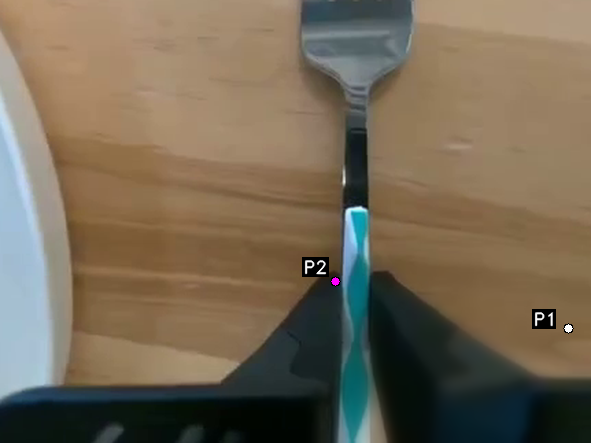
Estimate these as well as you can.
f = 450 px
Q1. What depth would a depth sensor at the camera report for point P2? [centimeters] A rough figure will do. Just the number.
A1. 10

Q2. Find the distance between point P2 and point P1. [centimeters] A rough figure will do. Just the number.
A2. 6

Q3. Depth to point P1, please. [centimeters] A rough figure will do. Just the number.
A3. 11

